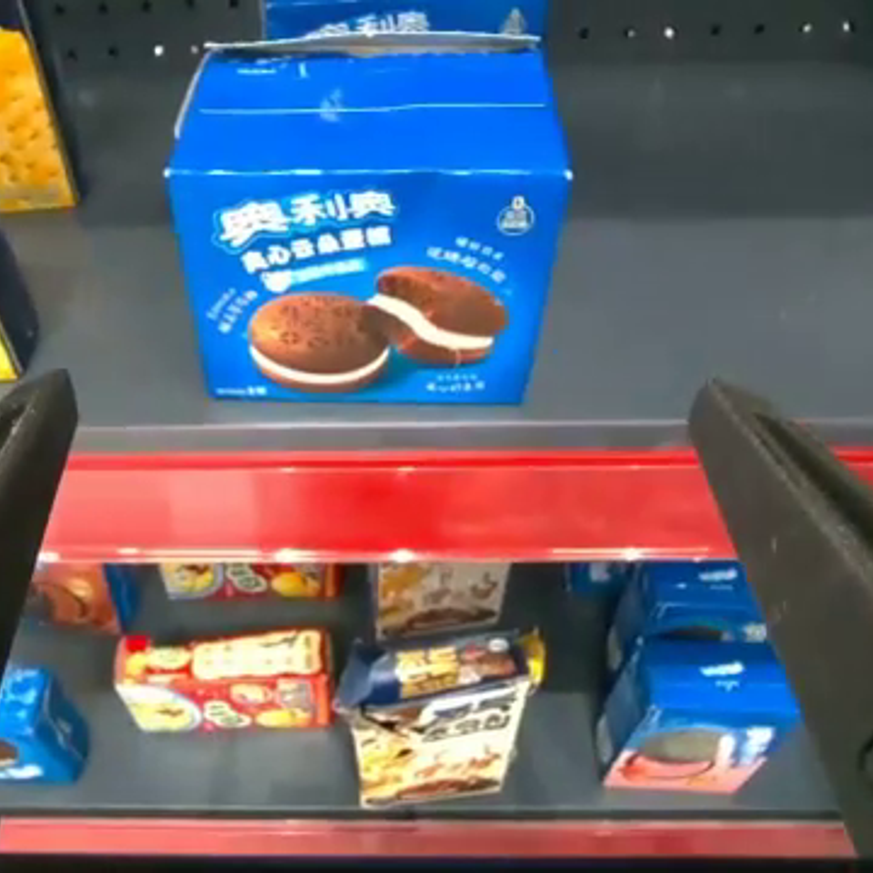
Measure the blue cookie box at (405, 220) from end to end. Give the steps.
Physical size ≈ 11.4 cm
Opposite edges: (175, 220), (563, 220)
Size in pixels = 563 − 175 = 388 px
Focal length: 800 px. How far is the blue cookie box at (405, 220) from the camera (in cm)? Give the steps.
Depth = focal length × physical size / size in pixels = 800 × 11.4 / 388 = 23.5 cm
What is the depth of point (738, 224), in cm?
34.4
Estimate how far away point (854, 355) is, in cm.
29.0
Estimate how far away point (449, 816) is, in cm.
59.5
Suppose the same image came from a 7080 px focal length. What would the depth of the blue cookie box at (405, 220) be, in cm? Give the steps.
Depth = focal length × physical size / size in pixels = 7080 × 11.4 / 388 = 208.0 cm
